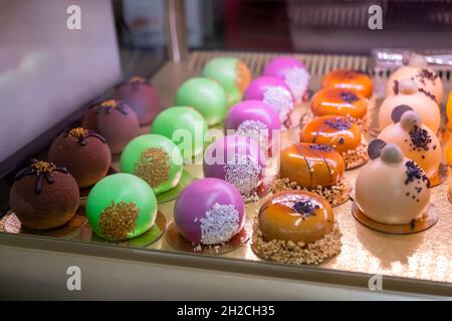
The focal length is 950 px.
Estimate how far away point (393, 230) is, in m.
0.864
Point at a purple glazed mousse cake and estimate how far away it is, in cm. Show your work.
Location: (209, 212)
Endpoints: (174, 218), (244, 206)
Size in pixels = sqrt((244 - 174)^2 + (218 - 206)^2) = 71 px
Actual size: about 6.4 cm
Distance from the camera = focal length * actual size / size in pixels = 950 * 6.4 / 71 = 85.6 cm
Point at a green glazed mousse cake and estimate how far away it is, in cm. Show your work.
Location: (121, 207)
Endpoints: (87, 218), (155, 197)
Size in pixels = sqrt((155 - 87)^2 + (218 - 197)^2) = 71 px
Actual size: about 6.5 cm
Distance from the camera = focal length * actual size / size in pixels = 950 * 6.5 / 71 = 87.0 cm
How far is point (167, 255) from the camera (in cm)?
82.4
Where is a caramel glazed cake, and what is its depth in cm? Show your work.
Location: (296, 229)
Endpoints: (253, 228), (340, 232)
Size in pixels = sqrt((340 - 253)^2 + (232 - 228)^2) = 87 px
Actual size: about 7.6 cm
Distance from the camera = focal length * actual size / size in pixels = 950 * 7.6 / 87 = 83.0 cm
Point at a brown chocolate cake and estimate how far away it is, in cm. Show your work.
Location: (44, 196)
Endpoints: (10, 193), (79, 198)
Size in pixels = sqrt((79 - 10)^2 + (198 - 193)^2) = 69 px
Actual size: about 6.5 cm
Distance from the camera = focal length * actual size / size in pixels = 950 * 6.5 / 69 = 89.5 cm
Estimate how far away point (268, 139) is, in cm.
104.3
